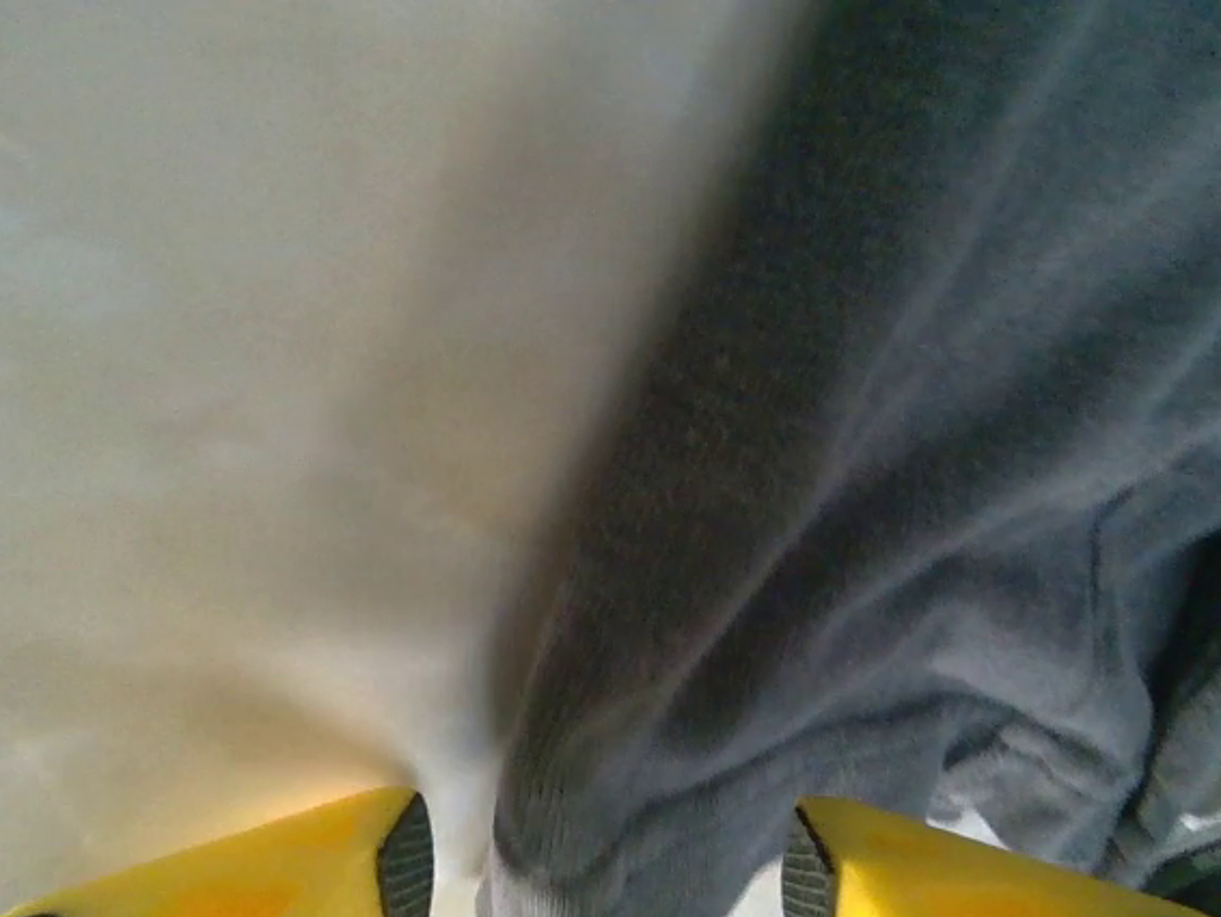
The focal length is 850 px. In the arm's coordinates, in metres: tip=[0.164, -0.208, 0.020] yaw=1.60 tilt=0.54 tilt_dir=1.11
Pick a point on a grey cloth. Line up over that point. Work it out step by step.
Grey cloth: pixel (943, 523)
Spot straight below the gripper: (607, 834)
Error right in the picture ~ 0.044 m
Error up in the picture ~ 0.026 m
Picture right, in the arm's axes = (cos(yaw), sin(yaw)) = (cos(1.60), sin(1.60)) = (-0.029, 1.000)
Picture up, in the arm's axes = (-sin(yaw), cos(yaw)) = (-1.000, -0.029)
Move = error right * picture right + error up * picture up = 0.044 * (-0.029, 1.000) + 0.026 * (-1.000, -0.029) = (-0.027, 0.043) m
New position = tip + move = (0.164, -0.208) + (-0.027, 0.043) = (0.137, -0.165) m
Length of the move = sqrt((-0.027)**2 + 0.043**2) = 0.051 m
Already lined up (within 0.02 m)? 0.051 >= 0.02, so no
